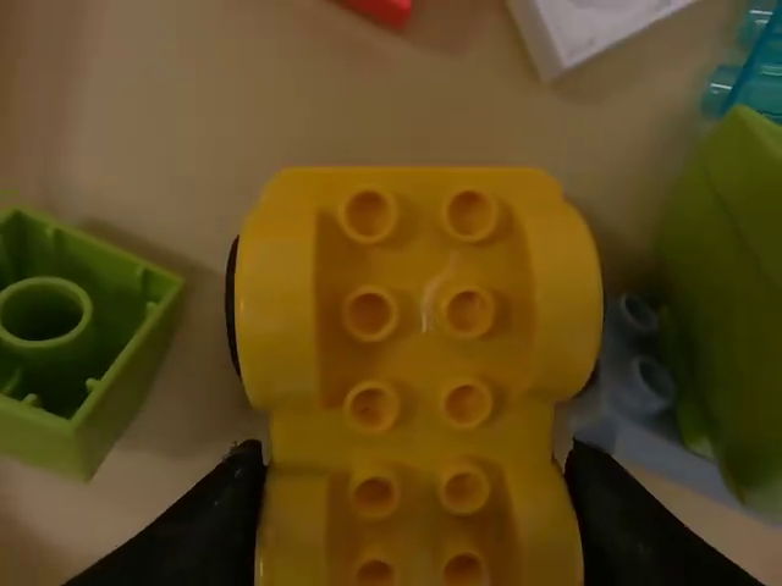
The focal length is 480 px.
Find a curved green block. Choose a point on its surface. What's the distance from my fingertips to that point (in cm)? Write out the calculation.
Where the fingertips would meet: pixel (403, 470), depth ≈ 9.5 cm
Curved green block: pixel (745, 281), depth ≈ 7.5 cm
Ahead = object depth − fingertip depth = 7.5 − 9.5 = -2.0 cm
Right of the fingertips ≈ 5.4 cm
Down from the fingertips ≈ -3.7 cm
Straight-line distance = √(ahead² + right² + down²) = √((-2.0)² + 5.4² + (-3.7)²) = 6.8 cm
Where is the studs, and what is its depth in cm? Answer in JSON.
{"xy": [467, 311], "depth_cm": 6.6}
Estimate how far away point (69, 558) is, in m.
0.103
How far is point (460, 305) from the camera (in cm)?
6.6
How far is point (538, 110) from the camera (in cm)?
10.1
